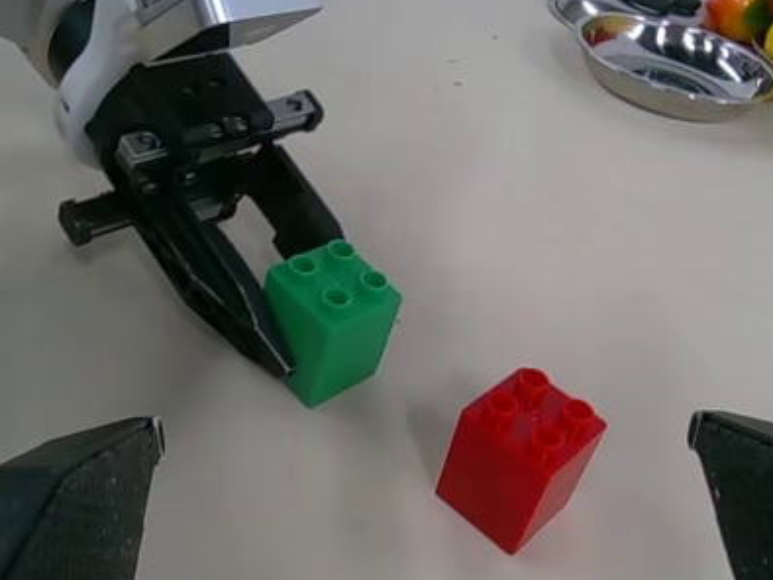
Q1. If the green cube near (x=334, y=306)'s image x-coordinate (increasing rightward) were mistakenly reported using the red block near (x=526, y=439)'s, would the value be too large or too small?
A1. too large

Q2. Packing a shelf left to right in the order shown in the photo, does the red block near (x=526, y=439) go in before or after the green cube near (x=334, y=306)?
A2. after

Q3. If this picture were rotated 90 degrees clockwise, which of the green cube near (x=334, y=306) or the red block near (x=526, y=439) would be further left?
A3. the red block

Q4. If this photo were rotated a quarter turn clockwise, which part would the steel bowl near (x=683, y=71) end up in, bottom or top?
A4. bottom

